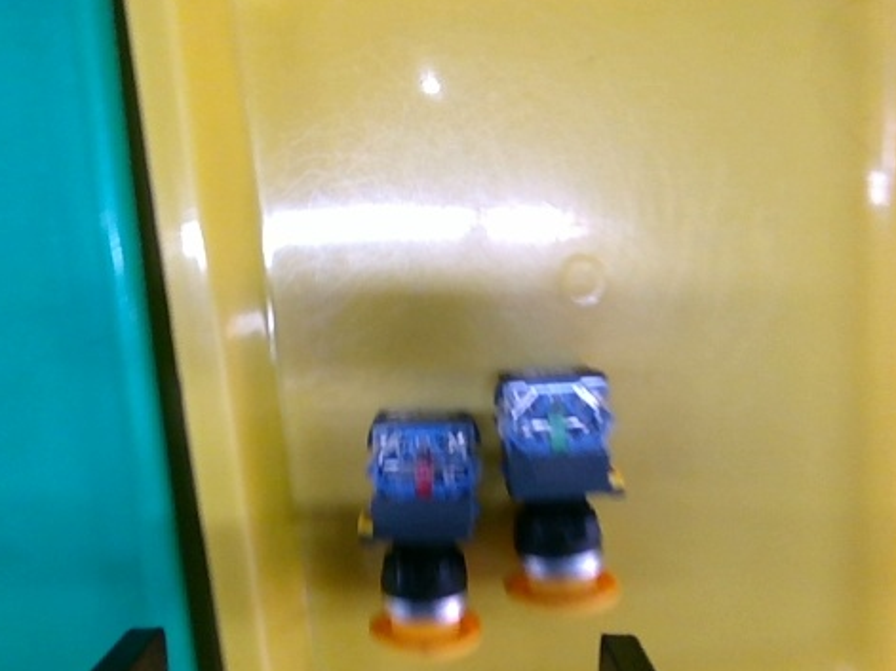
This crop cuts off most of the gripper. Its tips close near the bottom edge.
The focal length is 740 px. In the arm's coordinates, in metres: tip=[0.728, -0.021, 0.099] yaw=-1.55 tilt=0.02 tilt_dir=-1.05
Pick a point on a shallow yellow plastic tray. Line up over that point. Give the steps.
Shallow yellow plastic tray: at (706, 164)
Spot straight below the gripper: (398, 545)
Error right in the picture: about 0.107 m
Error up in the picture: about 0.124 m
Picture right, in the arm's axes = (cos(yaw), sin(yaw)) = (cos(-1.55), sin(-1.55)) = (0.021, -1.000)
Picture up, in the arm's axes = (-sin(yaw), cos(yaw)) = (1.000, 0.021)
Move = error right * picture right + error up * picture up = 0.107 * (0.021, -1.000) + 0.124 * (1.000, 0.021) = (0.126, -0.104) m
Target = tip + move = (0.728, -0.021) + (0.126, -0.104) = (0.854, -0.125) m
Length of the move = sqrt(0.126^2 + (-0.104)^2) = 0.163 m
Lined up before moving (within 0.02 m)? 0.163 >= 0.02, so no
